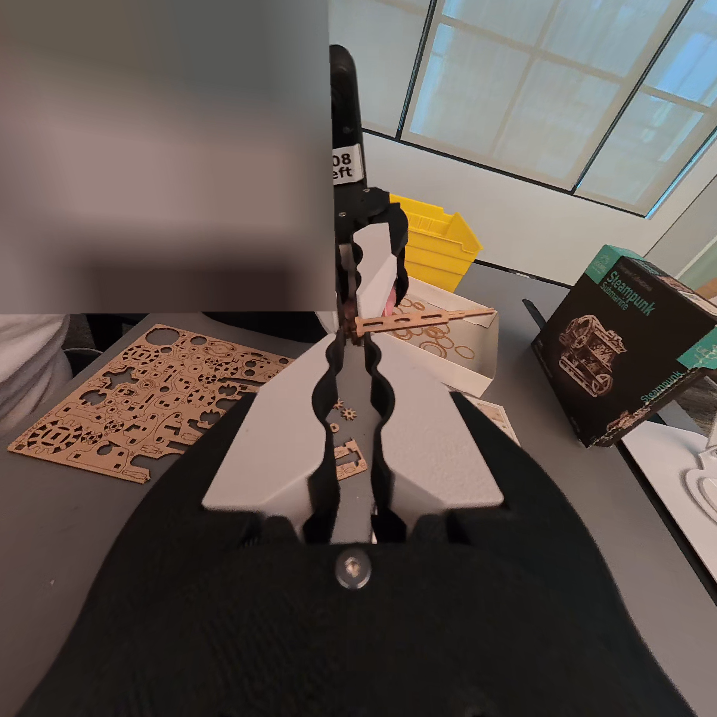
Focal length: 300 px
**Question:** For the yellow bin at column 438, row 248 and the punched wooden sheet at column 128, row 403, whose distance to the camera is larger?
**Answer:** That would be the yellow bin.

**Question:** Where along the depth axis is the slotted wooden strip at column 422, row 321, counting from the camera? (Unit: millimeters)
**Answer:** The camera is 160 millimeters from the slotted wooden strip at column 422, row 321.

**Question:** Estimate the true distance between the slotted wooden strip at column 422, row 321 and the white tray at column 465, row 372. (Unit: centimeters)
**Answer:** Around 22.1 centimeters, point to point.

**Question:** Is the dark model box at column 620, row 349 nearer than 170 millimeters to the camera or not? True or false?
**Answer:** False.

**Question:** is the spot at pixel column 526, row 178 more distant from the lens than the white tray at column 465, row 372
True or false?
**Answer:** True.

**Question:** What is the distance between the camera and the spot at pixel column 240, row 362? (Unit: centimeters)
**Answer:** Maybe 32.3 centimeters.

